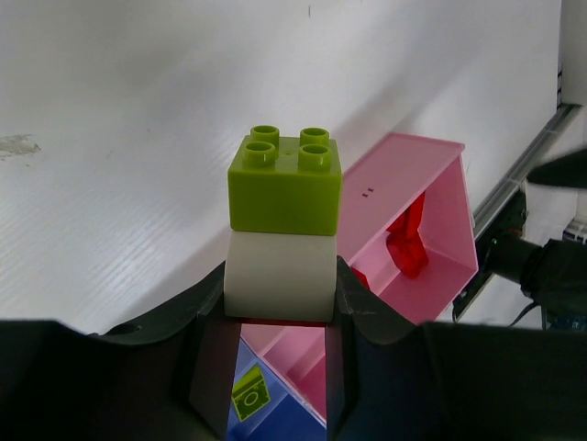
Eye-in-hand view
Which has the larger distance to the camera, the pale brick at (280, 277) or the yellow-green brick at (249, 398)? The yellow-green brick.
Give me the width of the pale brick at (280, 277), please. Report lengths in cm. Approximately 3.1 cm.
